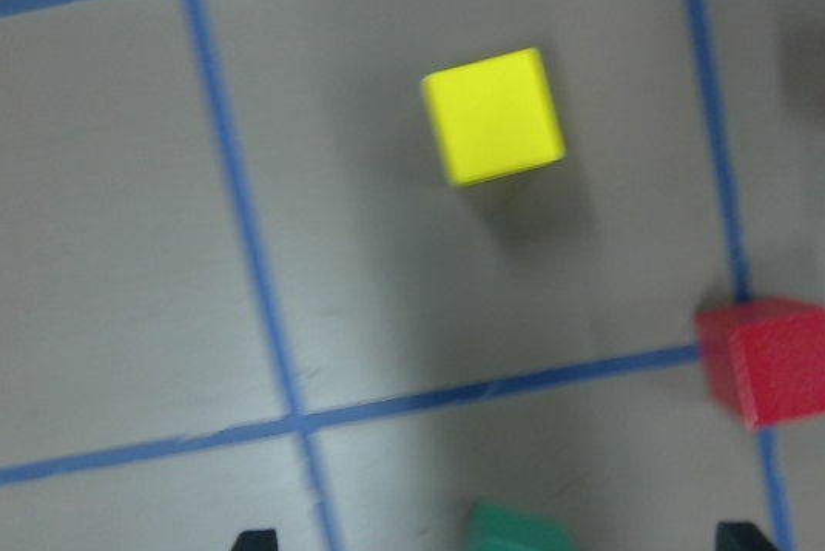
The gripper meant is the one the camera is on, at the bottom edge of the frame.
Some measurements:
Question: Fingertips: closer than 10 centimetres to the red block at 773,352?
Options: Yes | No
Answer: No

